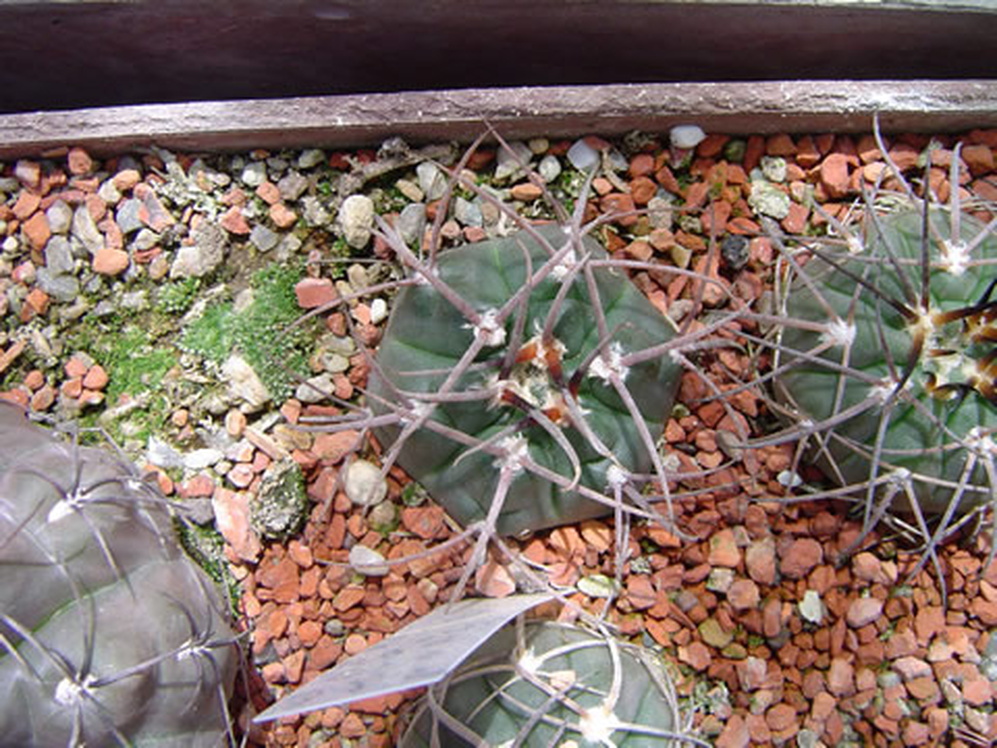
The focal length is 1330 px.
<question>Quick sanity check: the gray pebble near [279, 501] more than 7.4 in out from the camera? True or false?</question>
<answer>true</answer>
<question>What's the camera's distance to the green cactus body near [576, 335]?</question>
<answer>13.8 in</answer>
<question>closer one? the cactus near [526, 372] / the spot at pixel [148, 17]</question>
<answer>the cactus near [526, 372]</answer>
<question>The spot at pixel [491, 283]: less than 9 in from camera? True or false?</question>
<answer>false</answer>
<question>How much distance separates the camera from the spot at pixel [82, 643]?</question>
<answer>12.8 in</answer>
